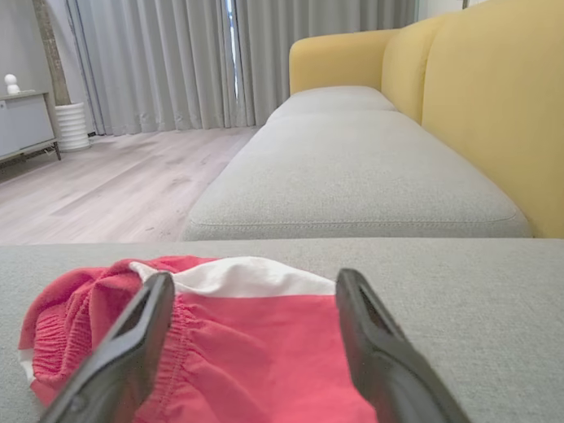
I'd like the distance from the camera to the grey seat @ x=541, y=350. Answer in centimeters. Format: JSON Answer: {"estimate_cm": 26.5}
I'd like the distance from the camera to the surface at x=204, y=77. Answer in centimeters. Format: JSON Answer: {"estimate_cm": 368.7}
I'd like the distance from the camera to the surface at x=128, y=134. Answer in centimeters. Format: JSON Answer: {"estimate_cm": 389.2}
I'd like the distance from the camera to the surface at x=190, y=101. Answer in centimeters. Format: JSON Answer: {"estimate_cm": 376.3}
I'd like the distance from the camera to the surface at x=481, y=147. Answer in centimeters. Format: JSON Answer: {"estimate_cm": 91.7}
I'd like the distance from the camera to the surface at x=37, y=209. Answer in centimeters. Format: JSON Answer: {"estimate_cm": 185.2}
